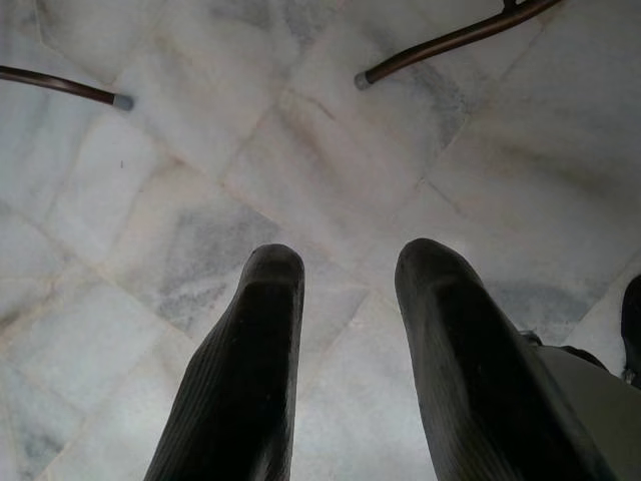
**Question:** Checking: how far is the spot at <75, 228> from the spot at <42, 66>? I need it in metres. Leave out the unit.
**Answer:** 0.322

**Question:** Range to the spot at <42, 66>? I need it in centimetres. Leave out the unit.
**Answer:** 76.9

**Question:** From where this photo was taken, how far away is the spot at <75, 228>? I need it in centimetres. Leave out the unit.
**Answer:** 73.5

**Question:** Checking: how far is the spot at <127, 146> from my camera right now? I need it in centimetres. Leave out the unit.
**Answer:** 72.3

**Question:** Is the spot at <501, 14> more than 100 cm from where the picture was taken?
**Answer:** no

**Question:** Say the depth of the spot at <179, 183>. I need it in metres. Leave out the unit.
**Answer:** 0.704

